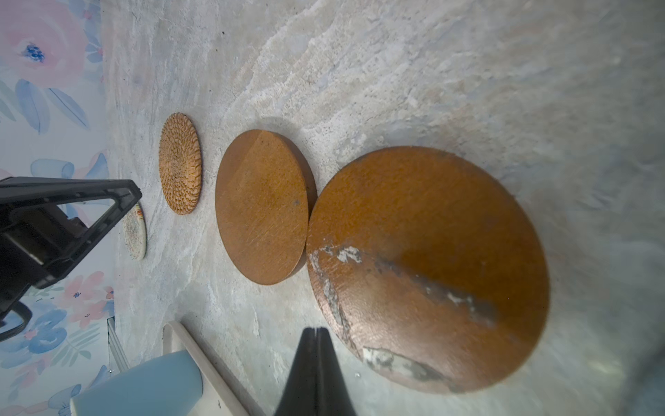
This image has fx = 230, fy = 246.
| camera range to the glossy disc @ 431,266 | 10.2 centimetres. |
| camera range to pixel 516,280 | 8.4 centimetres. |
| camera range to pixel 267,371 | 20.2 centimetres. |
